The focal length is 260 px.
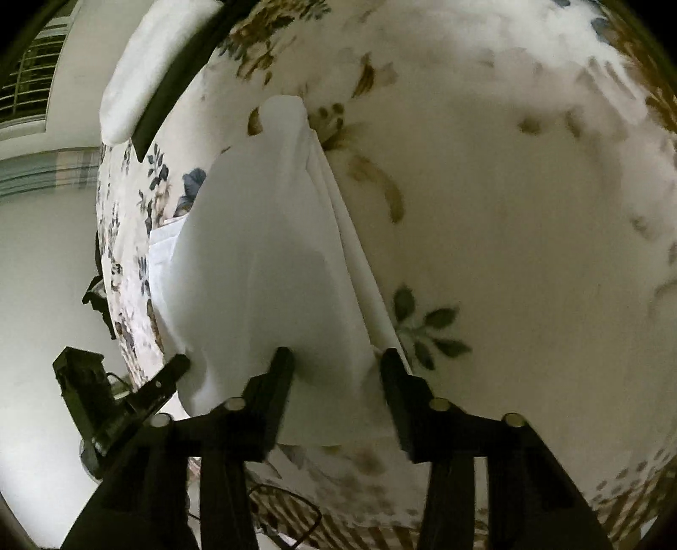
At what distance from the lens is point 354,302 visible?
127 millimetres

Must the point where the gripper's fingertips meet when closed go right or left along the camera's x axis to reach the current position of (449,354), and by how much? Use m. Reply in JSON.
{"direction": "right", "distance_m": 0.052}

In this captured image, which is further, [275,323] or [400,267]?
[275,323]

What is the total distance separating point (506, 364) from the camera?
0.095m

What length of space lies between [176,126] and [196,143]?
0.067 metres

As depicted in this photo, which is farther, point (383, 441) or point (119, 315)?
point (119, 315)

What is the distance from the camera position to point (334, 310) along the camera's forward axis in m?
0.128

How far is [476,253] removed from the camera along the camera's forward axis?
9.6 centimetres

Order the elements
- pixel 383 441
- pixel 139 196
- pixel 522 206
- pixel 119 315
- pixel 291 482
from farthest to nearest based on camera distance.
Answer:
1. pixel 119 315
2. pixel 139 196
3. pixel 291 482
4. pixel 383 441
5. pixel 522 206

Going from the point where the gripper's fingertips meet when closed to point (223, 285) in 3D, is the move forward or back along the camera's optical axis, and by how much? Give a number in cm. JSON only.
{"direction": "forward", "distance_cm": 3.8}

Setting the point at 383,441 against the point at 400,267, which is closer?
the point at 400,267

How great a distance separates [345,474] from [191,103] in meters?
0.378

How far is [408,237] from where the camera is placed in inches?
4.38

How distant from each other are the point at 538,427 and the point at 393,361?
93mm

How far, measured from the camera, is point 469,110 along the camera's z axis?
8.3 centimetres

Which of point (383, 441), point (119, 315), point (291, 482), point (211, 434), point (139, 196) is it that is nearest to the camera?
point (211, 434)

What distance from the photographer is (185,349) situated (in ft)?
0.669

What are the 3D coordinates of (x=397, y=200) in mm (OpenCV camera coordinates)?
(28, -38, 111)

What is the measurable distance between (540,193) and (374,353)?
10.8 centimetres

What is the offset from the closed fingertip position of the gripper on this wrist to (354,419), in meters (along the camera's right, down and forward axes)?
(0.009, 0.042, 0.007)

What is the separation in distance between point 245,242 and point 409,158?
10.5 centimetres

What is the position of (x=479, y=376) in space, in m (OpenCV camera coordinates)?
(0.068, 0.044, 0.104)

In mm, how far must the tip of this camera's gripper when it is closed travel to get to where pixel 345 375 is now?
12

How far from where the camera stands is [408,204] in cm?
10.8

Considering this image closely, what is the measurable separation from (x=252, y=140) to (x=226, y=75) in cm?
10.4

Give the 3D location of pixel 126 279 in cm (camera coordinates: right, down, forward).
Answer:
(-42.6, -0.9, 39.8)

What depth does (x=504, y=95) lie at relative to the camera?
0.072 meters
